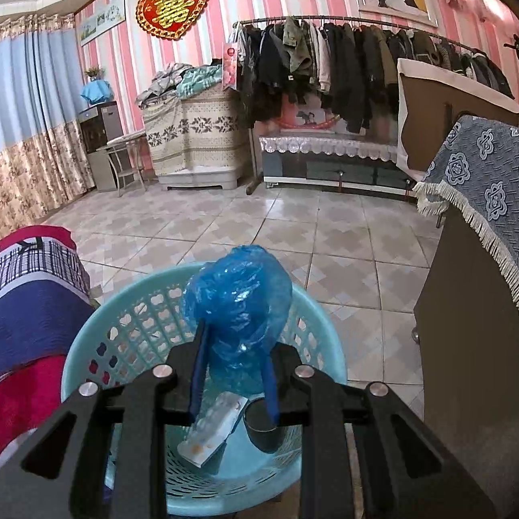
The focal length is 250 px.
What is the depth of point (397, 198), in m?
1.507
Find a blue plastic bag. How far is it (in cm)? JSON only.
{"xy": [241, 294], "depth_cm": 10.6}
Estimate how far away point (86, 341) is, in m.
0.211
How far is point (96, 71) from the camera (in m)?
1.897
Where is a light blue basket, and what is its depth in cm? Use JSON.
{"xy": [131, 334], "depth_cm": 27.5}
